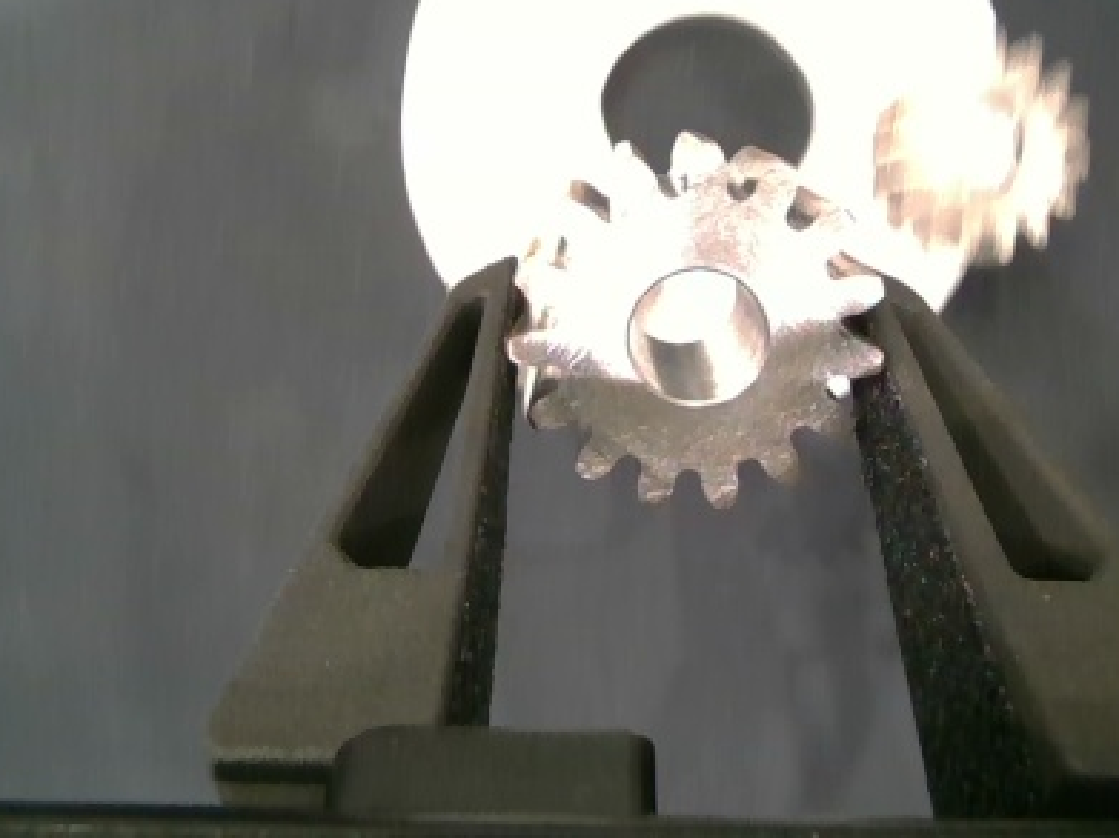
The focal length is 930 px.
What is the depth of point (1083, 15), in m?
0.220
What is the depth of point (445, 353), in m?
0.101
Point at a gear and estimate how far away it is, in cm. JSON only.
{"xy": [688, 347], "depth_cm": 11.3}
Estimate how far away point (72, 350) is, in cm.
21.0
